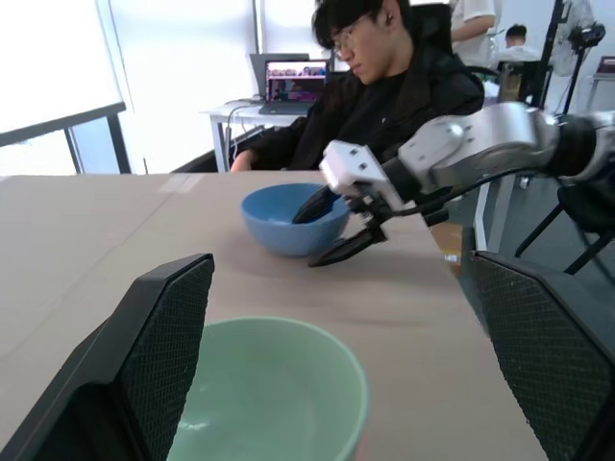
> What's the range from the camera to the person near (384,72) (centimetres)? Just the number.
88.4
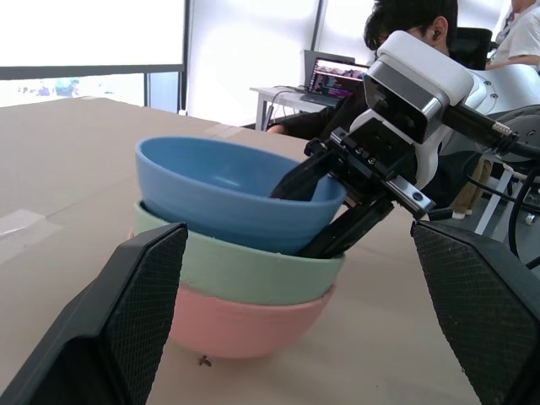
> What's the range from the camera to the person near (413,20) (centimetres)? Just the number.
88.3
